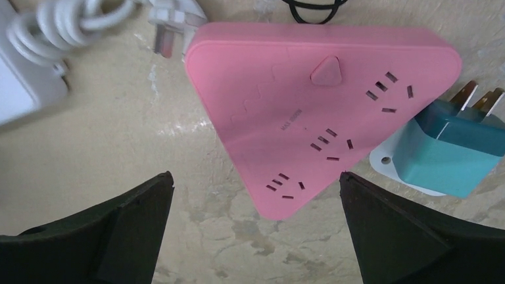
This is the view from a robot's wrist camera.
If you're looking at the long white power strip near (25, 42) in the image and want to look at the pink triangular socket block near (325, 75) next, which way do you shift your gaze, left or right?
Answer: right
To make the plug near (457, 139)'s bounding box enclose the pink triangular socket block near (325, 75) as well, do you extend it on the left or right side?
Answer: left
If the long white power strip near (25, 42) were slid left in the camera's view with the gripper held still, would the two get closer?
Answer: no
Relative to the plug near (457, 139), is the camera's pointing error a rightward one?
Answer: no
